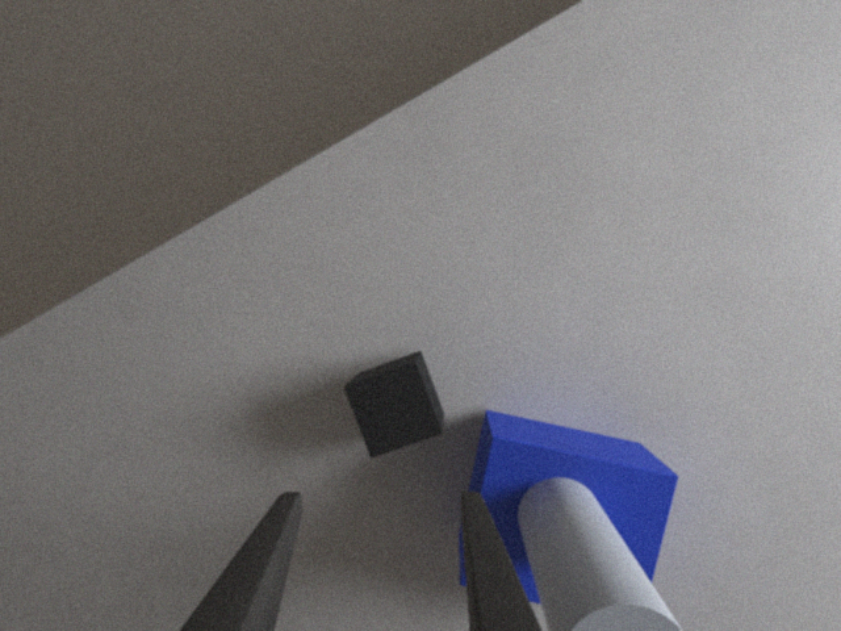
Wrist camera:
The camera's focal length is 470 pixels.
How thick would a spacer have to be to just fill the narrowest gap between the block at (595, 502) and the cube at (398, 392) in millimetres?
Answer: 18 millimeters
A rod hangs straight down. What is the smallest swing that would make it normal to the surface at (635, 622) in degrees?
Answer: 0 deg
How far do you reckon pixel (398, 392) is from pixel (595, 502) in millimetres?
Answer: 80 millimeters
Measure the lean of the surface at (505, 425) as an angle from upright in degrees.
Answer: 0 deg
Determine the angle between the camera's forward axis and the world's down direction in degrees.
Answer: 6 deg
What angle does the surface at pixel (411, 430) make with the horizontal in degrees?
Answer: 0 deg
